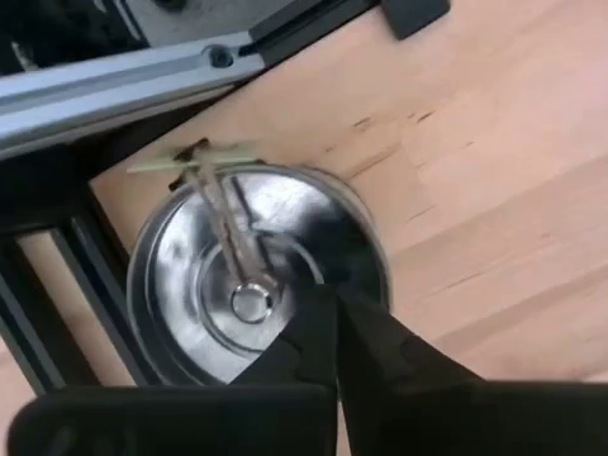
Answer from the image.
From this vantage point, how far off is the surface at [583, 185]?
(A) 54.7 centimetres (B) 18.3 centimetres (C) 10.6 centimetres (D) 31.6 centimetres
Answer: B
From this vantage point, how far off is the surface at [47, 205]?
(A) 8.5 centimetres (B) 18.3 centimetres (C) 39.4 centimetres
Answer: B
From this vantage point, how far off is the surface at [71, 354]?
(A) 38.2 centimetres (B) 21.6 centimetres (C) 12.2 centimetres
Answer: B
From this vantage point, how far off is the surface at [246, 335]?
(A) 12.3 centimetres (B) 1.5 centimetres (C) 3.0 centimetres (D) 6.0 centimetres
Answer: A
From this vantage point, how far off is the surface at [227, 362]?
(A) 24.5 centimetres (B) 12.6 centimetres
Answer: B
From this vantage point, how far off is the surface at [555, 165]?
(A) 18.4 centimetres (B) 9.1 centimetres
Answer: A
